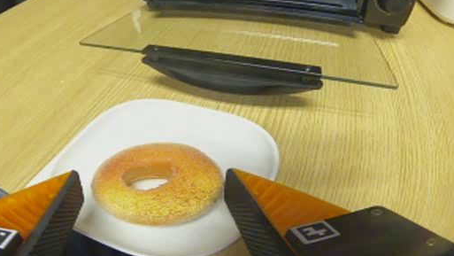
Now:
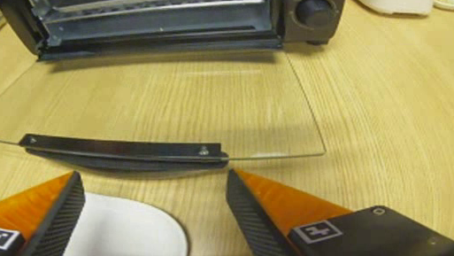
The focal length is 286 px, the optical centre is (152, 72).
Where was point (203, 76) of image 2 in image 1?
[295, 37]
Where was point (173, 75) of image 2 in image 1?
[269, 33]
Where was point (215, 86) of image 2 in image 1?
[305, 46]
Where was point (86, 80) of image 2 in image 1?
[190, 27]
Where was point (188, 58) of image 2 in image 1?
[282, 23]
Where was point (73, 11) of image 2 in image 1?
out of view
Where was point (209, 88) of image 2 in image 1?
[299, 46]
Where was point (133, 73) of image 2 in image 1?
[234, 28]
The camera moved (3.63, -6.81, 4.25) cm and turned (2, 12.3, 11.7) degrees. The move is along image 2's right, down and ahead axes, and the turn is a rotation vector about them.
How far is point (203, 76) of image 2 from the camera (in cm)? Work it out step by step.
In image 1: (295, 37)
Lens distortion: too large to triangulate
Depth ≈ 30.0 cm
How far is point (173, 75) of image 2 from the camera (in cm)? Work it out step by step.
In image 1: (269, 33)
Lens distortion: too large to triangulate
Depth ≈ 31.3 cm
